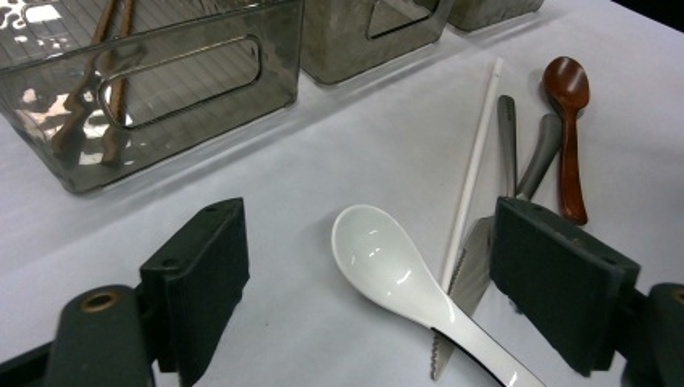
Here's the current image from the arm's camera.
true distance pixel (x=657, y=47) to pixel (x=89, y=78) = 21.4 inches.
foreground pick, pixel (x=226, y=342) vs pixel (x=15, y=174) = Pixel (x=226, y=342).
pixel (x=226, y=342) ↔ pixel (x=15, y=174) distance = 5.9 inches.
